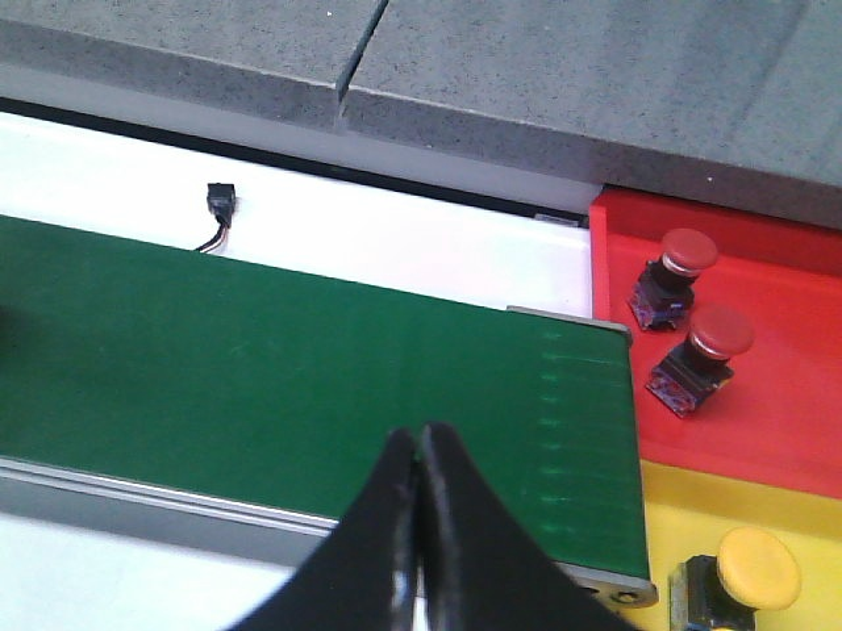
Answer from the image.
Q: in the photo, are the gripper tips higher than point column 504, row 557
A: yes
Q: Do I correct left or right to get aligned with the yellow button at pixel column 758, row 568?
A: right
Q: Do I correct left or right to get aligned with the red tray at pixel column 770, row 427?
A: right
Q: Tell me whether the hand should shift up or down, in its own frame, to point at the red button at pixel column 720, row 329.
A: down
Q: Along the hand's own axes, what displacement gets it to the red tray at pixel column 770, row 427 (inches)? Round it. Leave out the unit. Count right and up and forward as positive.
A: [9, -6, 11]
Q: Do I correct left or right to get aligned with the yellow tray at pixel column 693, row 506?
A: right
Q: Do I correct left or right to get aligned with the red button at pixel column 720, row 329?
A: right
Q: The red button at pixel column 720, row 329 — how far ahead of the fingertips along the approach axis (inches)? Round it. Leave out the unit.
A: 10
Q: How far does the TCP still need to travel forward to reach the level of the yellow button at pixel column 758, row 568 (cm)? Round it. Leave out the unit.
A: 14
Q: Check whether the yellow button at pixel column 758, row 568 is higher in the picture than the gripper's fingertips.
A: no
